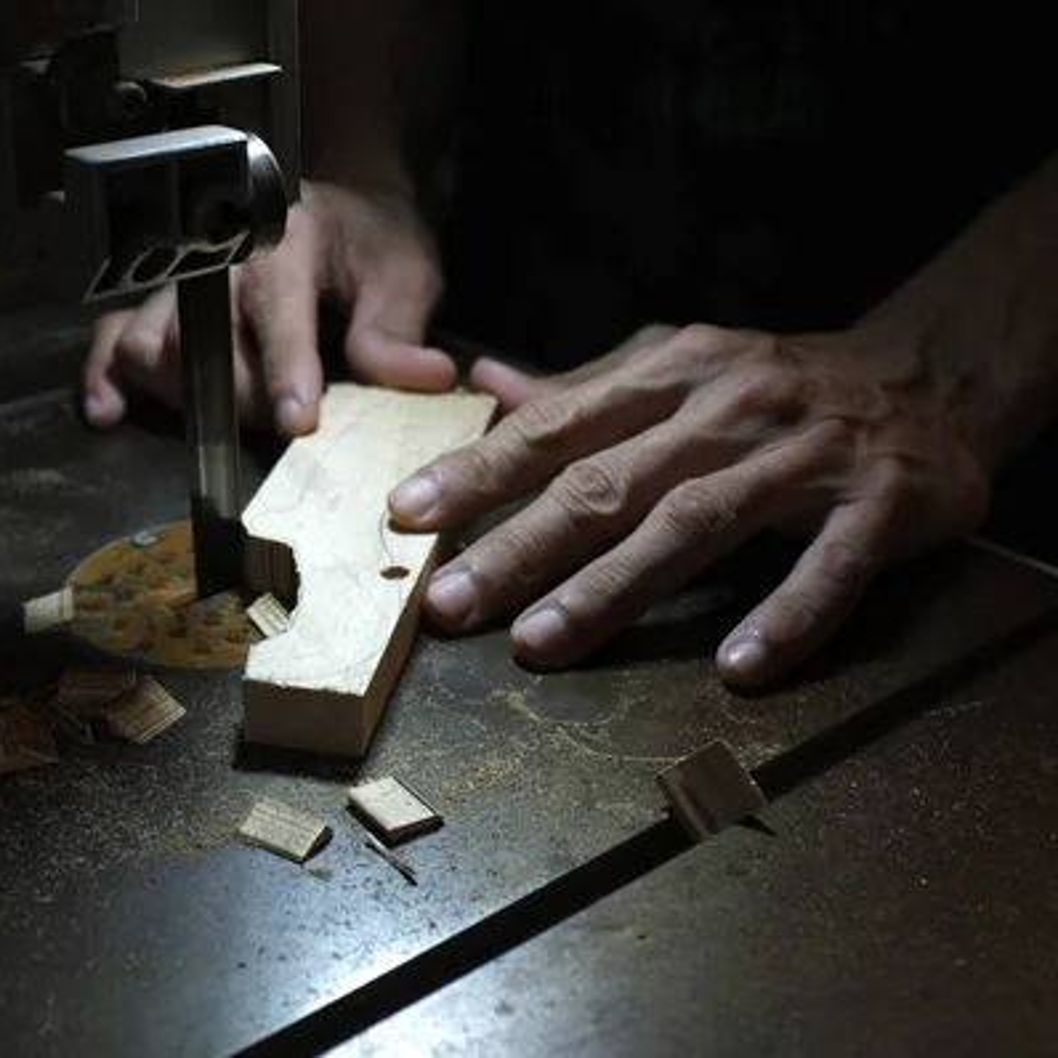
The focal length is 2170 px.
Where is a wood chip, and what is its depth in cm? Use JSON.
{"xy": [711, 790], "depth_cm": 54.7}
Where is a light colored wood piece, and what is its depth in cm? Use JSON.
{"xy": [344, 564], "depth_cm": 62.1}
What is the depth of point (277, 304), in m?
0.744
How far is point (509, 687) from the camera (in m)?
0.596
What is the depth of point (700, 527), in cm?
62.2
